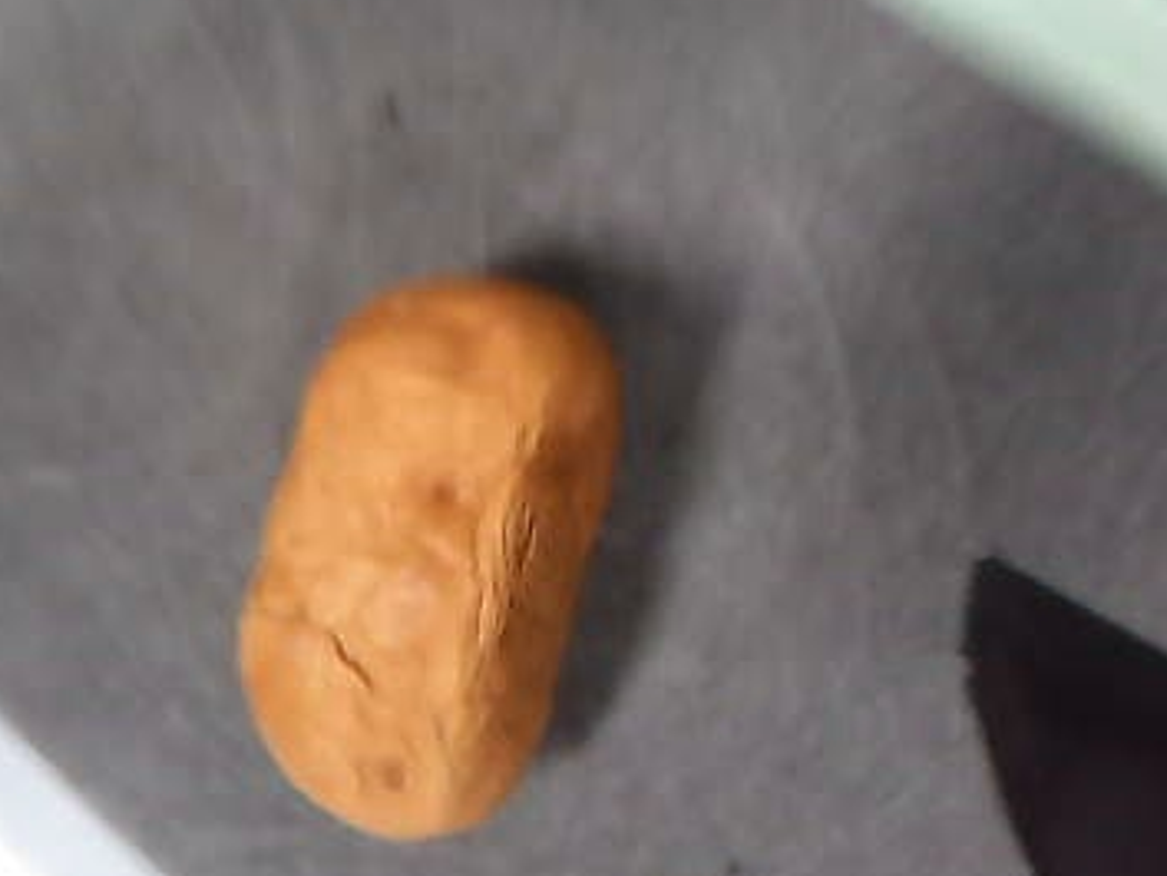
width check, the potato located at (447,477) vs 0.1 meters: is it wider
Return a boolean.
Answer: false
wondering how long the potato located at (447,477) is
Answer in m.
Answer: 0.087 meters
